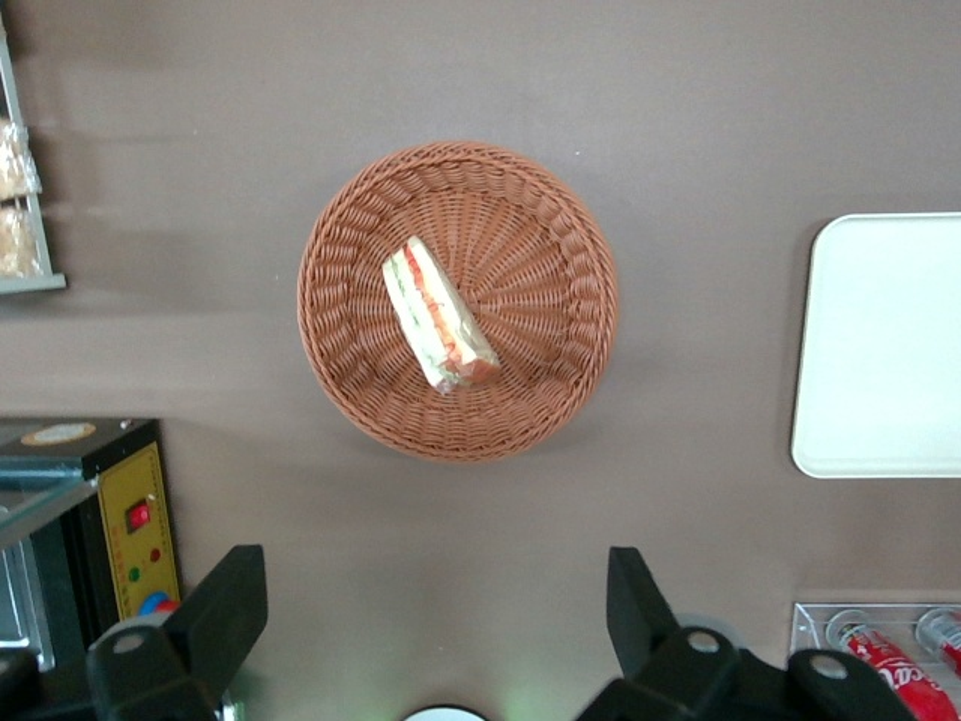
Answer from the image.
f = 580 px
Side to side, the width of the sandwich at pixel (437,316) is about 55 mm.
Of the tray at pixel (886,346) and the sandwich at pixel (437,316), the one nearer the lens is the sandwich.
